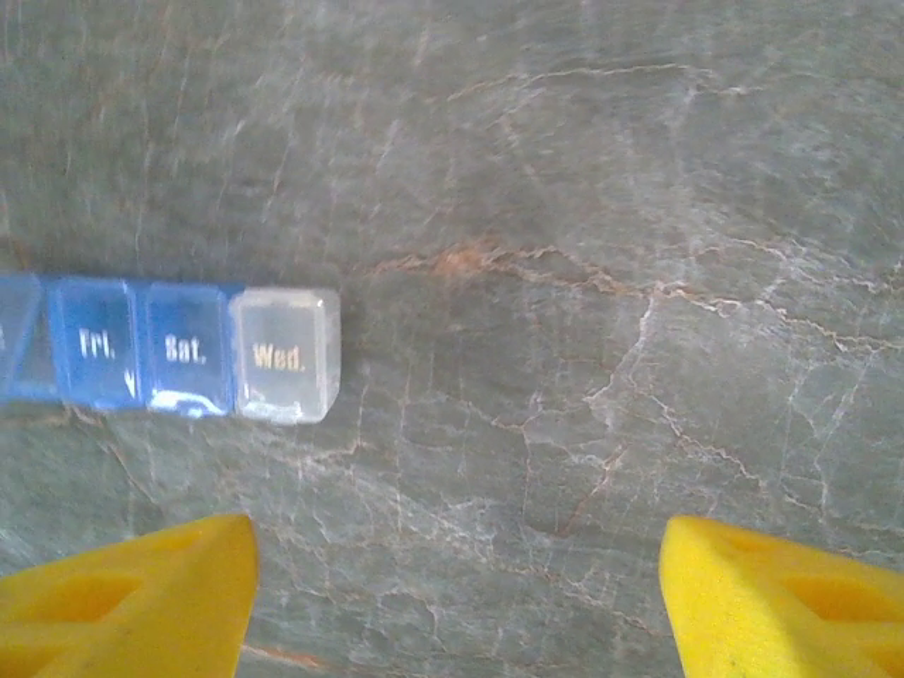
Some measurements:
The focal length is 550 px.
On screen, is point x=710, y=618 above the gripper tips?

no

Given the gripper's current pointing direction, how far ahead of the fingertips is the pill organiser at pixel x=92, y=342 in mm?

81 mm

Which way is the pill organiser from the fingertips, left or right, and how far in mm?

left by 112 mm

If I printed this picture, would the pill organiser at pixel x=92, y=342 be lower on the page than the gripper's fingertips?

no

